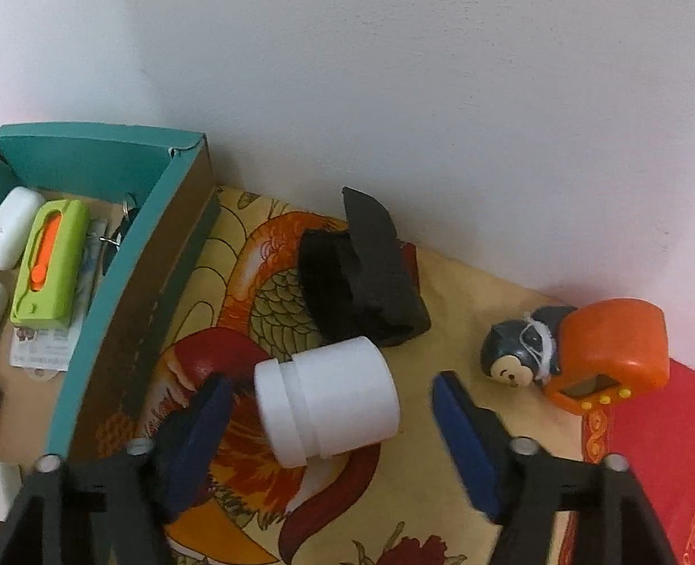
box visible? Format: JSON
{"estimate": true}
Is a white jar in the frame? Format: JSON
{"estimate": true}
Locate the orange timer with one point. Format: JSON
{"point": [611, 353]}
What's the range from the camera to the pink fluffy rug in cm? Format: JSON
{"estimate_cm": null}
